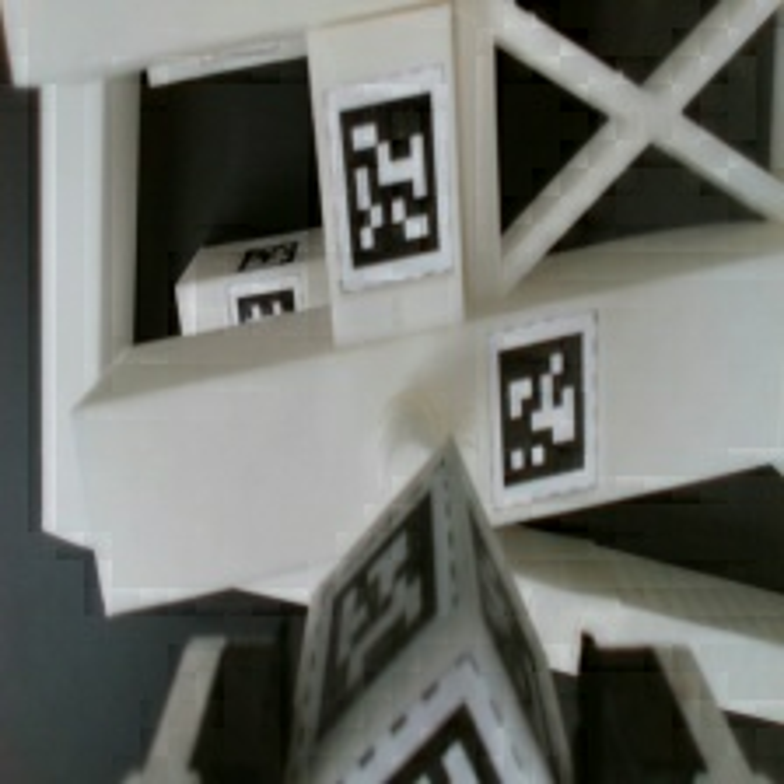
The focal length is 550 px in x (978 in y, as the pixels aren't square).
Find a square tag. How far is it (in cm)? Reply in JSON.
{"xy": [544, 372], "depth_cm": 12.6}
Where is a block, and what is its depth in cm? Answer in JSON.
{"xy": [236, 285], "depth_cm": 18.4}
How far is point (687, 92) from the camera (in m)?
0.13
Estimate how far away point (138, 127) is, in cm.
20.1
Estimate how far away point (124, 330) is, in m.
0.20
